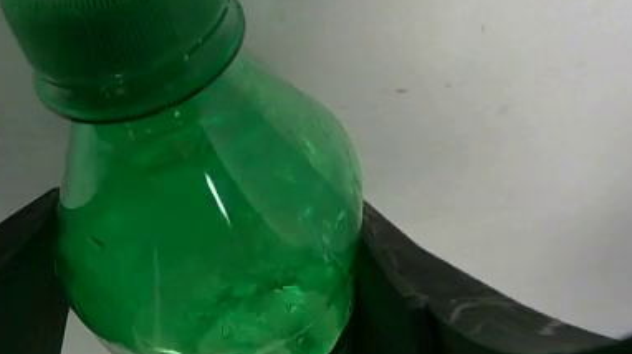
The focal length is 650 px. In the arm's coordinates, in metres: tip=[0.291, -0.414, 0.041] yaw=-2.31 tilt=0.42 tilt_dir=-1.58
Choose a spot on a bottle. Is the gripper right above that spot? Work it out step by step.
Bottle: pixel (212, 202)
Going straight down, the gripper lands at: (207, 206)
Error right in the picture ≈ -0.008 m
Error up in the picture ≈ 0.031 m
Picture right, in the arm's axes = (cos(yaw), sin(yaw)) = (cos(-2.31), sin(-2.31)) = (-0.674, -0.739)
Picture up, in the arm's axes = (-sin(yaw), cos(yaw)) = (0.739, -0.674)
Move = error right × picture right + error up × picture up = -0.008 × (-0.674, -0.739) + 0.031 × (0.739, -0.674) = (0.028, -0.015) m
Target = tip + move = (0.291, -0.414) + (0.028, -0.015) = (0.319, -0.429) m
Length of the move = √(0.028² + (-0.015)²) = 0.032 m
Lined up (within 0.02 m)? 0.032 ≥ 0.02, so no
